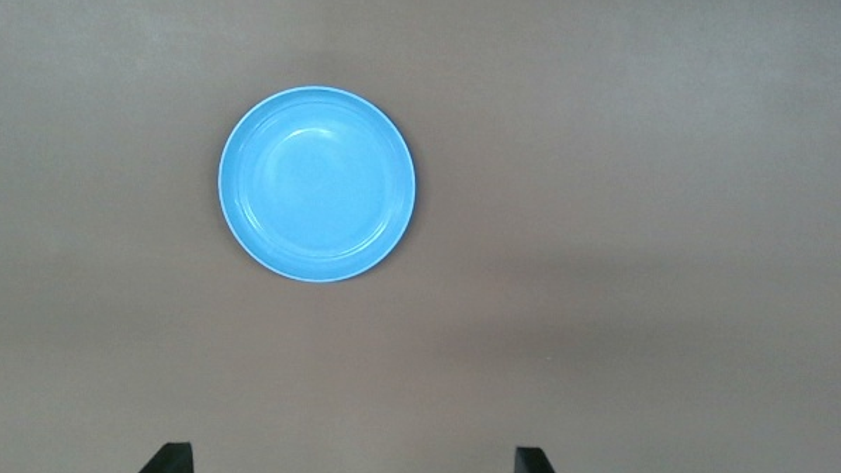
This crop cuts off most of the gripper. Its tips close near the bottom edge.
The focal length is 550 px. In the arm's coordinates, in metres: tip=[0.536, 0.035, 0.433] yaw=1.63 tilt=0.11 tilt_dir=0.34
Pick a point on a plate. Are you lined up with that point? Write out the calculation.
Plate: at (318, 185)
Spot straight below the gripper: (367, 226)
Offset right in the picture ≈ -0.051 m
Offset up in the picture ≈ 0.043 m
Picture right, in the arm's axes = (cos(yaw), sin(yaw)) = (cos(1.63), sin(1.63)) = (-0.059, 0.998)
Picture up, in the arm's axes = (-sin(yaw), cos(yaw)) = (-0.998, -0.059)
Move = offset right × picture right + offset up × picture up = -0.051 × (-0.059, 0.998) + 0.043 × (-0.998, -0.059) = (-0.040, -0.053) m
Goal = tip + move = (0.536, 0.035) + (-0.040, -0.053) = (0.496, -0.018) m
Distance to move = √((-0.040)² + (-0.053)²) = 0.066 m
Lined up (within 0.02 m)? 0.066 ≥ 0.02, so no
